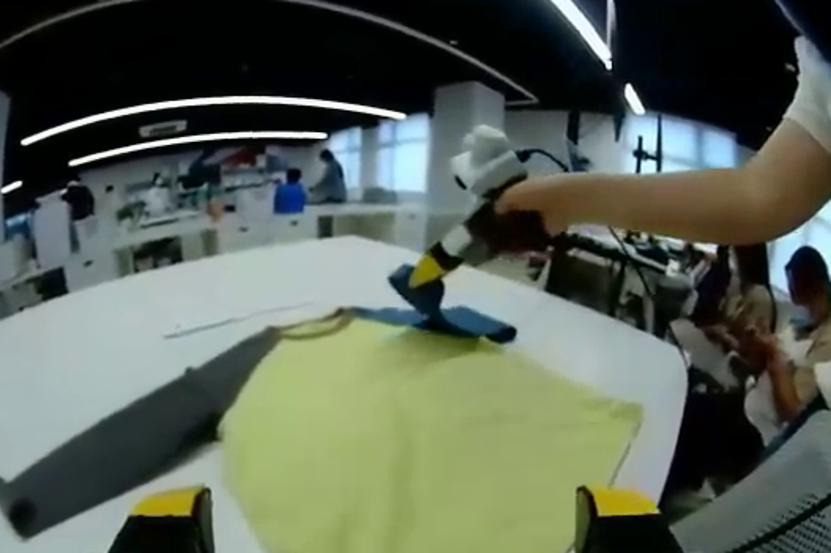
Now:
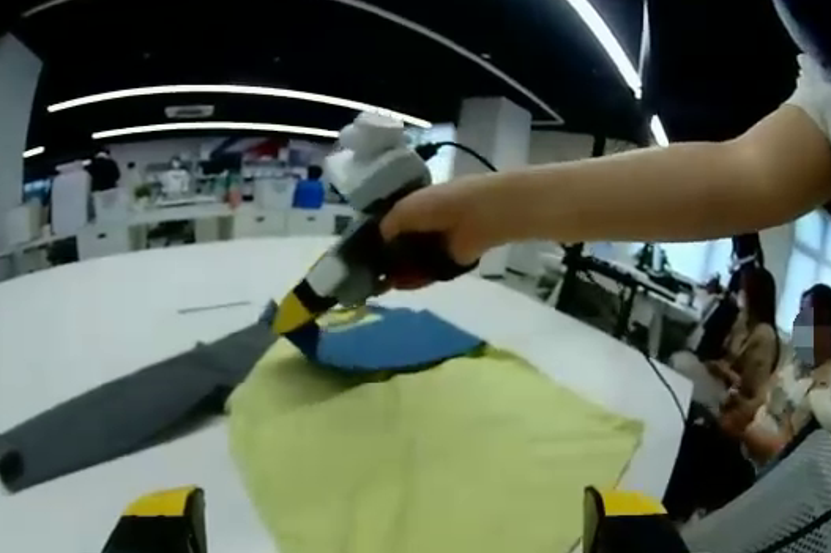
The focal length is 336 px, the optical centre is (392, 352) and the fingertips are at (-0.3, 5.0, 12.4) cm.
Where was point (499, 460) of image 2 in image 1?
[494, 458]
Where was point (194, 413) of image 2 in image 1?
[186, 445]
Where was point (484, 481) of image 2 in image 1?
[481, 481]
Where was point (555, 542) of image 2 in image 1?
[556, 538]
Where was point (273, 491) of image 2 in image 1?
[271, 512]
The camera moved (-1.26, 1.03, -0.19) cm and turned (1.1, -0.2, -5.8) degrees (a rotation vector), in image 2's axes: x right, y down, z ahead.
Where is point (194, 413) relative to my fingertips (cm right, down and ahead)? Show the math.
Match in image 1: (186, 445)
Lens distortion: too large to triangulate
Estimated depth ≈ 25.6 cm
Right of the camera ≈ -17.5 cm
Down from the camera ≈ 5.4 cm
Offset = (right, down, depth) - fingertips = (-17.5, 5.4, 25.6) - (-0.3, 5.0, 12.4) = (-17.2, 0.4, 13.2) cm
Would closing now pinch that exact spot? no
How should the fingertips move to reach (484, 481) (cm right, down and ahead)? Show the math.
Match in image 1: (481, 481)
Lens distortion: too large to triangulate
Estimated depth ≈ 23.3 cm
Right of the camera ≈ 7.0 cm
Down from the camera ≈ 9.7 cm
Offset = (right, down, depth) - fingertips = (7.0, 9.7, 23.3) - (-0.3, 5.0, 12.4) = (7.3, 4.7, 10.9) cm
Would closing now pinch that exact spot? no
